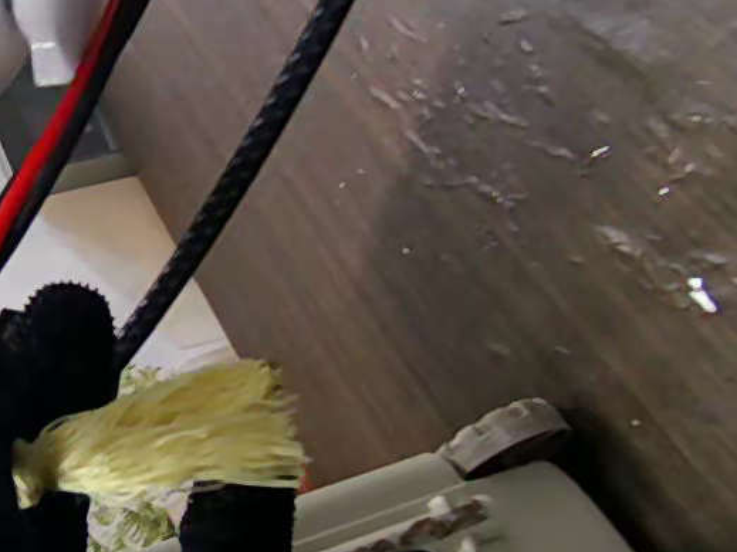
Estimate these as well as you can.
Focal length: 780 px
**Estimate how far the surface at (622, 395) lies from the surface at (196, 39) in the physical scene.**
about 37.8 cm

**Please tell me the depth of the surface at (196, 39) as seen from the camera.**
about 55.9 cm

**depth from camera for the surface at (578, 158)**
about 33.1 cm

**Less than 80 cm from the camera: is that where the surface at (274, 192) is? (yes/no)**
yes

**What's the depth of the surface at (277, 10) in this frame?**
about 47.6 cm

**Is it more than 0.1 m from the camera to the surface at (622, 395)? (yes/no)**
yes

